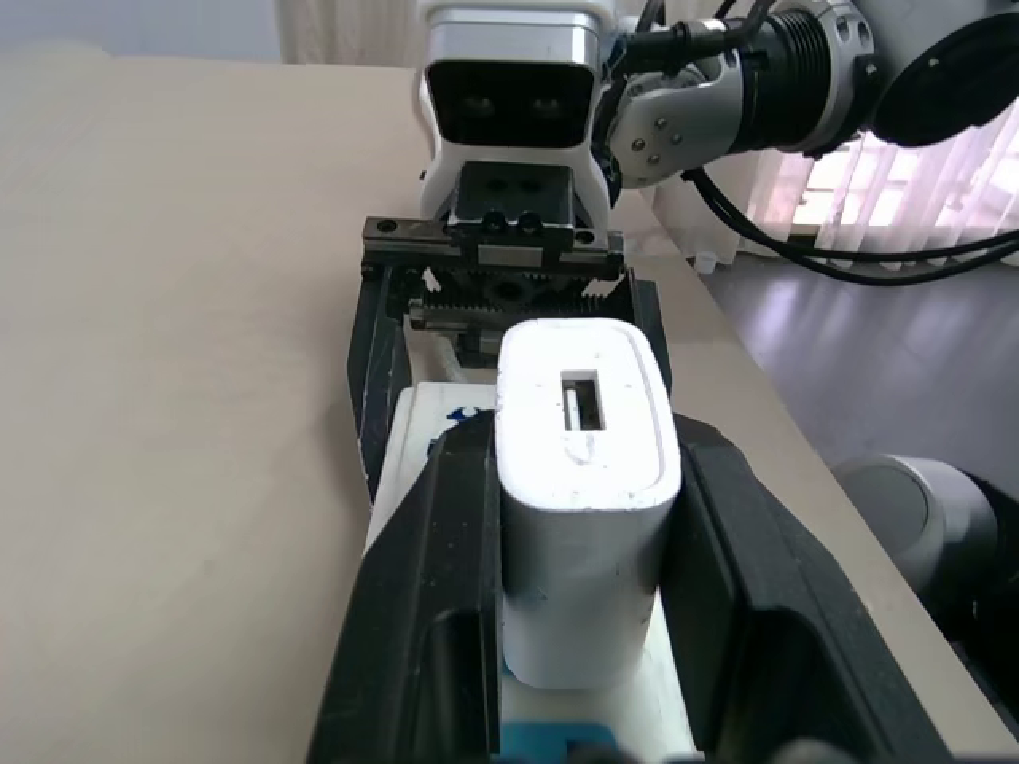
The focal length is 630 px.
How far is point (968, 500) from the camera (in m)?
0.33
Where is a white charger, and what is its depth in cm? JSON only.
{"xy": [585, 428], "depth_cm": 8.5}
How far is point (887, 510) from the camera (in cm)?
34.5
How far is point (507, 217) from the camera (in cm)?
16.9
